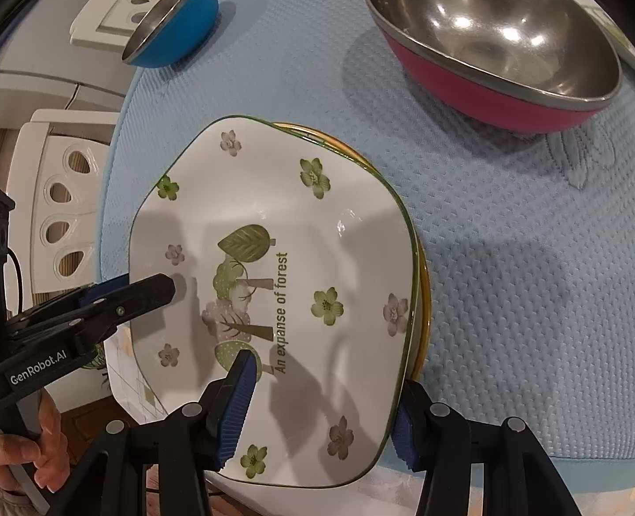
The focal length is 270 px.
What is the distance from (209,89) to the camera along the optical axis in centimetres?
18.8

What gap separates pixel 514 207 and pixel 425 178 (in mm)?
48

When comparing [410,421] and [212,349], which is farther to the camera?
[212,349]

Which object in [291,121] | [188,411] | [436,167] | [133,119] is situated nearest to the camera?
[188,411]

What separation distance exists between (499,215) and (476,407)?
0.319ft

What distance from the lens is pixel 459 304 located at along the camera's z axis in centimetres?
11.5

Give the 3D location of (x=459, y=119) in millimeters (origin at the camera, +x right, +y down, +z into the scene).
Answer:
(75, -75, 115)

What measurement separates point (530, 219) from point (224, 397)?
5.90 inches

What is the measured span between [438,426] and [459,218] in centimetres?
9.3

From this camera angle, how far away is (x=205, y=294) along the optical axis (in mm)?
156

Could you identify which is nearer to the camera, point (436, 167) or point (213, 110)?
point (436, 167)

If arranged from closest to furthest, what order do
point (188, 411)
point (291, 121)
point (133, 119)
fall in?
1. point (188, 411)
2. point (291, 121)
3. point (133, 119)

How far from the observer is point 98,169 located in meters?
0.31

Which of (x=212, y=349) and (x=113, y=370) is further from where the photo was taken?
(x=113, y=370)

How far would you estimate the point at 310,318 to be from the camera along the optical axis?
0.424 feet

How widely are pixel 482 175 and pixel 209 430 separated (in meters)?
0.15

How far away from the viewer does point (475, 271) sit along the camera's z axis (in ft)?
0.37

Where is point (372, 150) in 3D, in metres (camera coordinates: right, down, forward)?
(0.029, -0.058, 0.135)

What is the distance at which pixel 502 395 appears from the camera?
0.10 m

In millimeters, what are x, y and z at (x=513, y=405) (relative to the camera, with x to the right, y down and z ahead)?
(105, 73, 98)

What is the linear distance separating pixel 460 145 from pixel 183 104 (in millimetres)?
231

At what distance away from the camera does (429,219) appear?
123 millimetres

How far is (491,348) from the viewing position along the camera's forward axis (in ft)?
0.35
